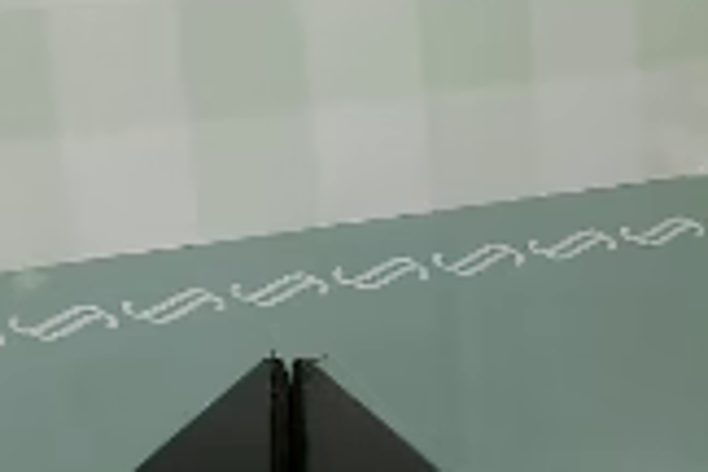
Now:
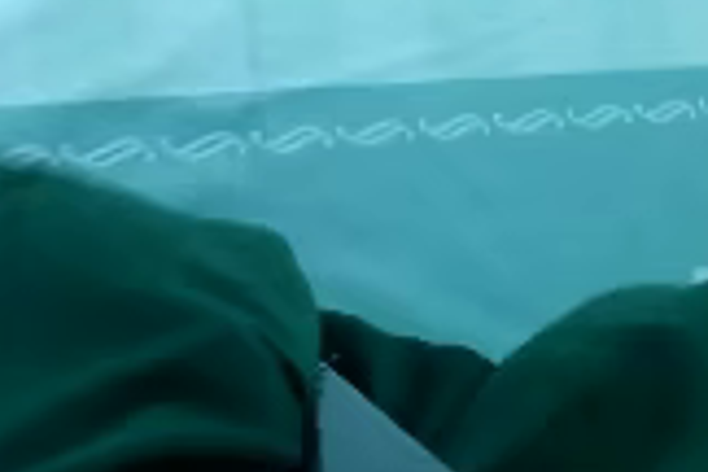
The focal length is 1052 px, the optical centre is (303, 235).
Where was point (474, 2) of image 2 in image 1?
[688, 77]
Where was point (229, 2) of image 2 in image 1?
[413, 103]
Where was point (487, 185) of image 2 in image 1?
[691, 284]
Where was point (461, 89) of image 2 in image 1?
[667, 179]
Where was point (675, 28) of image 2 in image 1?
out of view
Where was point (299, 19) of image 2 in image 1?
[489, 116]
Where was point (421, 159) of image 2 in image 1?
[619, 261]
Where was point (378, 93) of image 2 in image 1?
[574, 192]
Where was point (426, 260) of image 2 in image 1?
[619, 369]
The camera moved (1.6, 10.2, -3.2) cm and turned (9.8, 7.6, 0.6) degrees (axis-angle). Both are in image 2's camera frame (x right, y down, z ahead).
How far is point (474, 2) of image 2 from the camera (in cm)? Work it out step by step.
Same point in image 1: (688, 77)
Lens distortion: small
Without the rotation = (688, 77) rotated by (-9.8, -7.6, -0.6) degrees = (532, 258)
Shift in y = 258 - 2 = 256 px
Pixels from centre = 258 - 235 = 23 px
Depth = (focal length * move down - pixels from centre * move ahead) / shift = (1052 * 10.2 - 23 * (-3.2)) / 256 = (10730.4 - (-73.6)) / 256 = 10804 / 256 = 42.2 cm
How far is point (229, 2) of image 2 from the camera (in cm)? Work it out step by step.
Same point in image 1: (413, 103)
Lens distortion: small
Without the rotation = (413, 103) rotated by (-9.8, -7.6, -0.6) degrees = (272, 284)
Shift in y = 284 - 2 = 282 px
Pixels from centre = 284 - 235 = 49 px
Depth = (focal length * move down - pixels from centre * move ahead) / shift = (1052 * 10.2 - 49 * (-3.2)) / 282 = (10730.4 - (-156.8)) / 282 = 10887.2 / 282 = 38.6 cm
